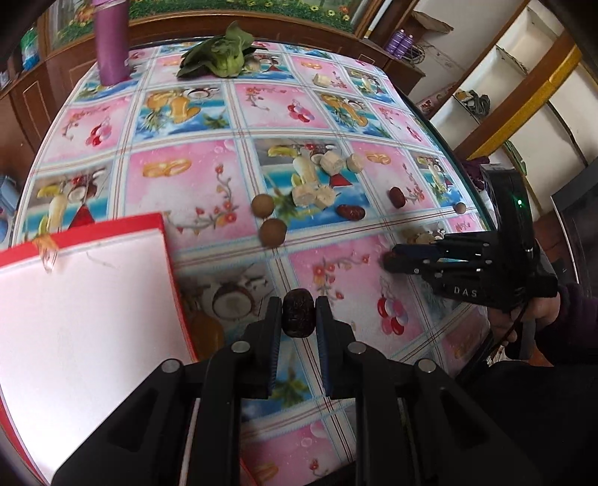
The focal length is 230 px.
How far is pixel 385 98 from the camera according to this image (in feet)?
1.51

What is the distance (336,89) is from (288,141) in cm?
24.8

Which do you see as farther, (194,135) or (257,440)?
(194,135)

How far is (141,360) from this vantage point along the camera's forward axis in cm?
12.5

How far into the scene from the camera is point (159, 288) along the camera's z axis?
15.5 cm

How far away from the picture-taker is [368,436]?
3.7cm

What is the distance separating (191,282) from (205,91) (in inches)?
11.15

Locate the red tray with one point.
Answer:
[93, 311]

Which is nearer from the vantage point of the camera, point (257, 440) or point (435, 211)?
point (257, 440)

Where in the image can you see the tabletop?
(194,180)

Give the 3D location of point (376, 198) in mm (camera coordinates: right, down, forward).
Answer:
(102, -61, 278)

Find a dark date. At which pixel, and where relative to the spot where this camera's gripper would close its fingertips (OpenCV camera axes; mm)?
(298, 312), offset (1, -3, -22)

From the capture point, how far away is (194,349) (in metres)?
0.13

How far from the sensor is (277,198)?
0.751 ft

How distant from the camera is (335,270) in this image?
0.22 m

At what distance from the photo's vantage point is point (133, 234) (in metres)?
0.16

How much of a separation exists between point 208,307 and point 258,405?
0.09 metres

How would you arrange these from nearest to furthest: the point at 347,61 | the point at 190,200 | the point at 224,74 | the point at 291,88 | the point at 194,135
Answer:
the point at 190,200 → the point at 194,135 → the point at 224,74 → the point at 291,88 → the point at 347,61

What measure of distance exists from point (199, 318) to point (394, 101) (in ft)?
2.08

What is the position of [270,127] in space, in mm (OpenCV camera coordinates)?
(-35, -155, 270)
